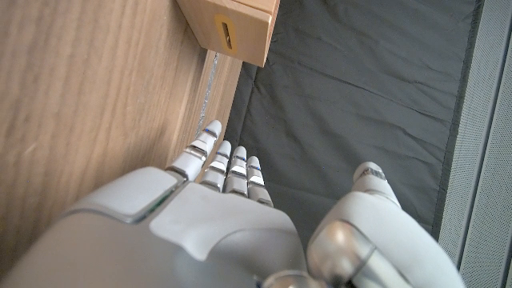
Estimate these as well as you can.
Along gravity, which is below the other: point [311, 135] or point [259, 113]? point [259, 113]
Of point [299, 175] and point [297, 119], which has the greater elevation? point [299, 175]
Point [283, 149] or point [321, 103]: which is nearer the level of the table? point [283, 149]
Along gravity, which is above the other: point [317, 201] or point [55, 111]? point [317, 201]
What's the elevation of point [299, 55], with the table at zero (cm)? 16.8 cm
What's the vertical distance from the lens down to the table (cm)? 10.0 cm
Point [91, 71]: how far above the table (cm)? 0.0 cm
